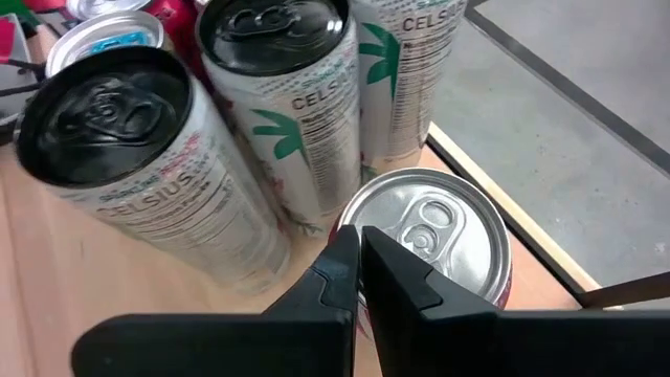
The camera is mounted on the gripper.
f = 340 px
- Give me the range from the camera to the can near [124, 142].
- About 9.9 centimeters from the camera.
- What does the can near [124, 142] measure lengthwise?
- It's 10.1 centimeters long.
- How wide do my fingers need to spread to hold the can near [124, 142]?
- 5.5 centimeters or so.
